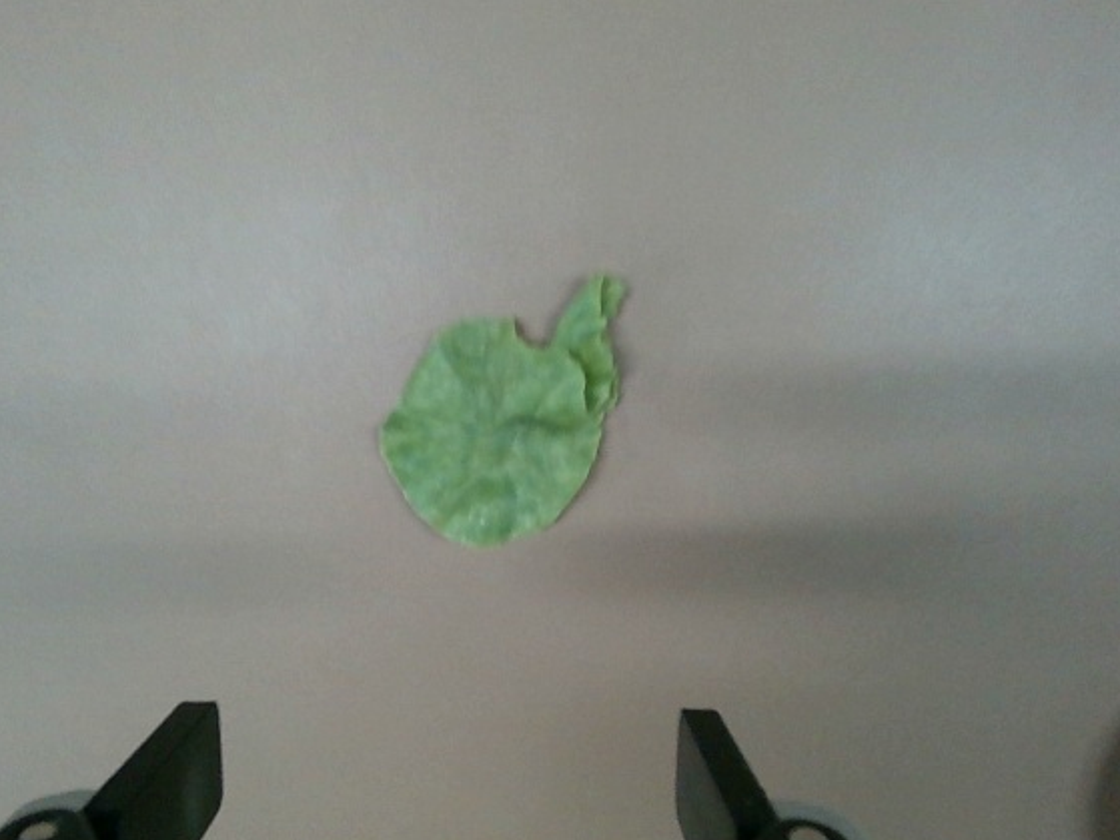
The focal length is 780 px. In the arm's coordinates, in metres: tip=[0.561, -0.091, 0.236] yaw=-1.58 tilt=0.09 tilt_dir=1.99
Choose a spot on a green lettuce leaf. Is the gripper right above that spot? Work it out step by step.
Green lettuce leaf: pixel (489, 440)
Spot straight below the gripper: (518, 516)
Gap right in the image: about -0.013 m
Gap up in the image: about 0.040 m
Image right, in the arm's axes = (cos(yaw), sin(yaw)) = (cos(-1.58), sin(-1.58)) = (-0.009, -1.000)
Image up, in the arm's axes = (-sin(yaw), cos(yaw)) = (1.000, -0.009)
Move = gap right * image right + gap up * image up = -0.013 * (-0.009, -1.000) + 0.040 * (1.000, -0.009) = (0.040, 0.013) m
Goal = tip + move = (0.561, -0.091) + (0.040, 0.013) = (0.601, -0.078) m
Length of the move = sqrt(0.040^2 + 0.013^2) = 0.042 m
Lined up (within 0.02 m)? 0.042 >= 0.02, so no
